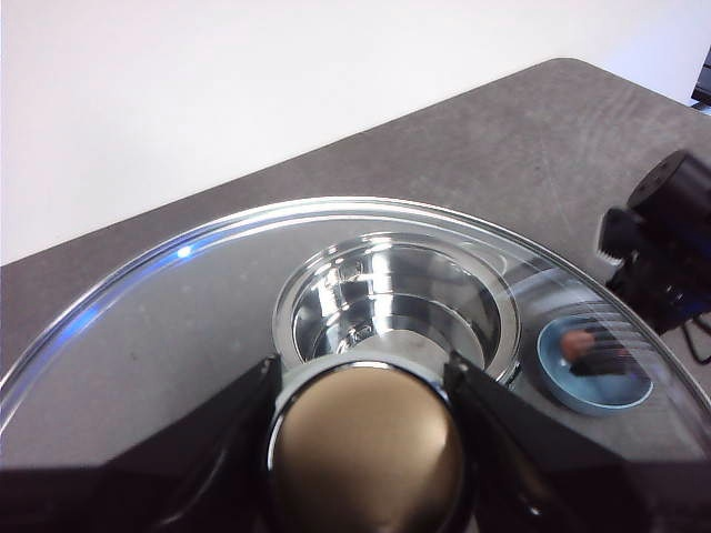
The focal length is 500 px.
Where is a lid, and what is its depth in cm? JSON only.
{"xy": [163, 311], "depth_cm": 62.1}
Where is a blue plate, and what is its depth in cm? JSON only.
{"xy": [589, 394], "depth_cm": 52.6}
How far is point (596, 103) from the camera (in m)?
0.988
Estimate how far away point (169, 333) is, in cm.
61.2
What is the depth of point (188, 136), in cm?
81.8
